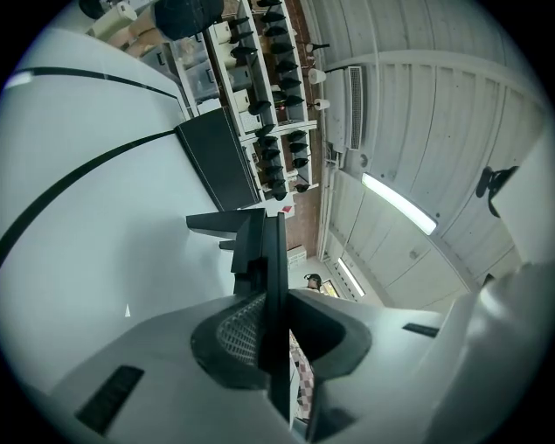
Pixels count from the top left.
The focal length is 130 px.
<question>What distance is there between the point at (340, 179) and the handset near (258, 243)?
(A) 1630 millimetres (B) 3473 millimetres</question>
<answer>(B)</answer>
<question>distance from camera to the point at (188, 143)?
(A) 122 millimetres (B) 80 millimetres (C) 185 millimetres</question>
<answer>(C)</answer>
<question>Estimate depth: the handset near (258, 243).
(A) 351 millimetres (B) 205 millimetres (C) 120 millimetres</question>
<answer>(C)</answer>
<question>Distance of the point at (271, 188) relative to the point at (188, 143)?
(A) 1911 millimetres (B) 1240 millimetres (C) 2946 millimetres (D) 805 millimetres</question>
<answer>(A)</answer>
<question>Can you tell how far the point at (271, 188) is from the camera?
(A) 452 millimetres (B) 4379 millimetres (C) 2054 millimetres (D) 963 millimetres</question>
<answer>(C)</answer>
<question>Camera-to-point at (260, 224) range?
(A) 123 millimetres (B) 298 millimetres (C) 191 millimetres</question>
<answer>(A)</answer>
<question>For this image, determine the depth of the point at (290, 218).
(A) 5896 millimetres (B) 3736 millimetres</question>
<answer>(B)</answer>
<question>I want to know how far the point at (198, 210) is from the camera.
(A) 296 millimetres (B) 190 millimetres (C) 122 millimetres (D) 460 millimetres</question>
<answer>(B)</answer>
